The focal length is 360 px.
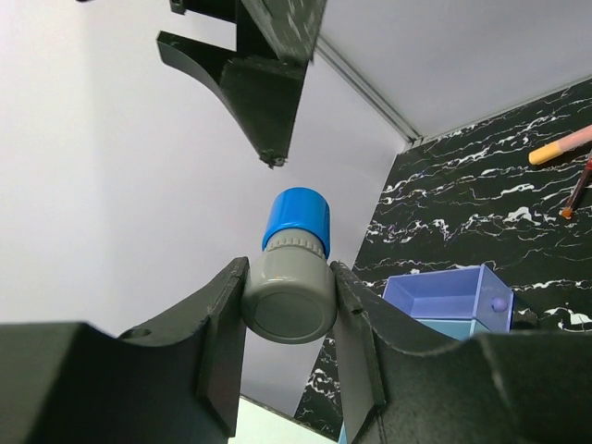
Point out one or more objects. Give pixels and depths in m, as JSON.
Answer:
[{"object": "purple-blue bin", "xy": [444, 291], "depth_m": 0.562}, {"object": "orange pen", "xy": [560, 148], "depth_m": 0.538}, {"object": "short blue-capped grey cylinder", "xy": [292, 277], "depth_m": 0.112}]

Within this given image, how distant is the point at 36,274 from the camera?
0.513m

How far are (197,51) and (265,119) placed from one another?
6.4 cm

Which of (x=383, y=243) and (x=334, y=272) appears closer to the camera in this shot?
(x=334, y=272)

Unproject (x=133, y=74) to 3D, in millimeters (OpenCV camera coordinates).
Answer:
(-283, -261, 618)

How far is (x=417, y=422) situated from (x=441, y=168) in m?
0.778

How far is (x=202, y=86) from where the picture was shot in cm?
68.0

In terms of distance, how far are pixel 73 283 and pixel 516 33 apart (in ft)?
2.859

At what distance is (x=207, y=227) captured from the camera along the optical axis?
0.658 meters

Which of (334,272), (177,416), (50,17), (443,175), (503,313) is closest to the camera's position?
(177,416)

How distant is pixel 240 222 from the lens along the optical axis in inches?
27.27

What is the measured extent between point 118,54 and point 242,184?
306mm

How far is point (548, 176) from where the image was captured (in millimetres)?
549

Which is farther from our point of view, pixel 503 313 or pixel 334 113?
pixel 334 113

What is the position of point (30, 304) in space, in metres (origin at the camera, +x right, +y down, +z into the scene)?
(-0.379, 0.113, 0.505)

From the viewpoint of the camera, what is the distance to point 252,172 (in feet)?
2.359

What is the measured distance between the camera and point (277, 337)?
4.95 inches

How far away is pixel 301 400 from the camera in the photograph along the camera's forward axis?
711 mm
